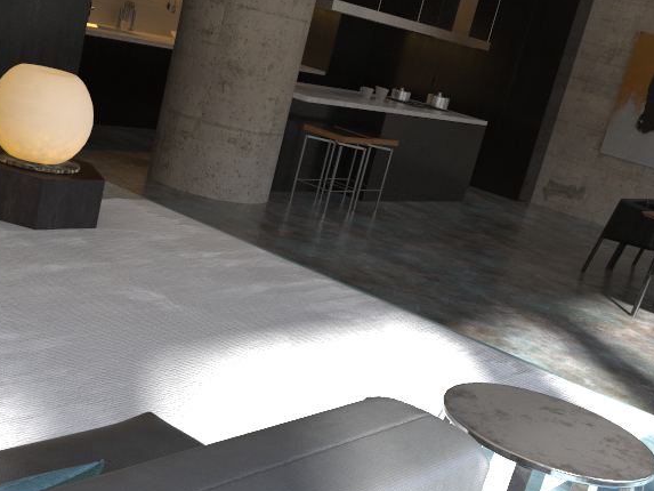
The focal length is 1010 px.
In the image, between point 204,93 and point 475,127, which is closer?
point 204,93

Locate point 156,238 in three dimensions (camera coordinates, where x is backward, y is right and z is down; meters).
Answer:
(-4.76, -0.80, -0.03)

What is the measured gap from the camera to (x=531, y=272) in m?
8.76

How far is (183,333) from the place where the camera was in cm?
354

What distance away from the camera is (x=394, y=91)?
11.2 meters

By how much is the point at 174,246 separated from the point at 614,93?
933 cm

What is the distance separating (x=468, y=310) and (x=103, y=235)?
10.2 ft

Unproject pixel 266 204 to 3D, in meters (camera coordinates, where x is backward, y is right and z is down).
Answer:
(-8.72, -0.52, -0.35)

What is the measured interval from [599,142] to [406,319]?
9.11 meters

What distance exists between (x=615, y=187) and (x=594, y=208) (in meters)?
0.37

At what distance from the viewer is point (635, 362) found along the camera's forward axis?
6.65m

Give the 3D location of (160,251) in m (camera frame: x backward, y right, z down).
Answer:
(-4.52, -0.75, 0.03)

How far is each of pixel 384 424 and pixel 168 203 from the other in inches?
261

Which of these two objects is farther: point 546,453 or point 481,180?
point 481,180

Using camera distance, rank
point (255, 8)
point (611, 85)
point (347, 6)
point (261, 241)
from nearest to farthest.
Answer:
point (261, 241)
point (255, 8)
point (347, 6)
point (611, 85)

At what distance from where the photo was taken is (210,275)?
171 inches

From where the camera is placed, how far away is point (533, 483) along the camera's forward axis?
2393mm

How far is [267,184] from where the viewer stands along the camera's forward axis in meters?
8.74

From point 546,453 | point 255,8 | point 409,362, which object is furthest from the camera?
point 255,8

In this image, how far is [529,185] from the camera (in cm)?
1324

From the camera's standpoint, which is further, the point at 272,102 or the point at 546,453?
the point at 272,102

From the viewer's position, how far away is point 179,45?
27.5 ft

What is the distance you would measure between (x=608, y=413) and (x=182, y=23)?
18.4ft
